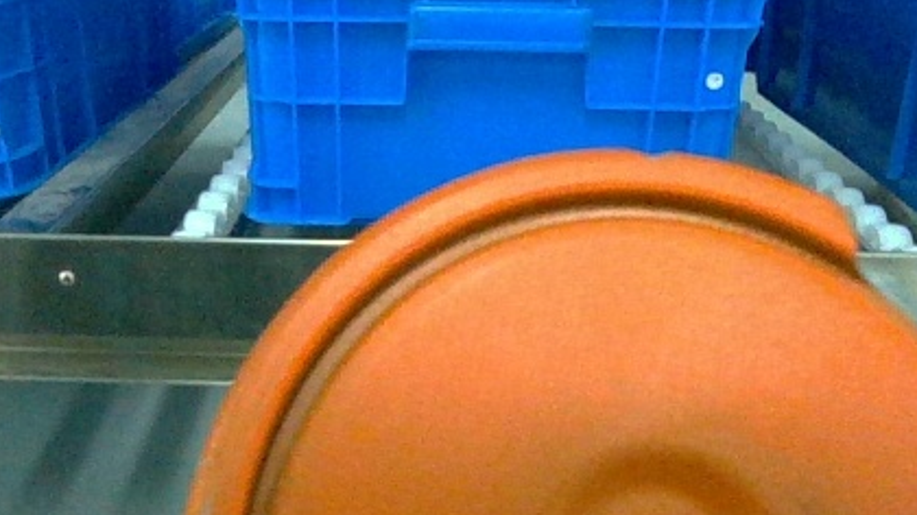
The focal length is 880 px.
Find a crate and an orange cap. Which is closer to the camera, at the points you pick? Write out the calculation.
Crate: at (494, 53), depth ≈ 51.2 cm
Orange cap: at (638, 468), depth ≈ 8.9 cm
Comparison: 8.9 < 51.2
Closer: orange cap
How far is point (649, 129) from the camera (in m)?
0.529
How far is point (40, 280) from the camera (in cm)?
51.4
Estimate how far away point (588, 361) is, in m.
0.092
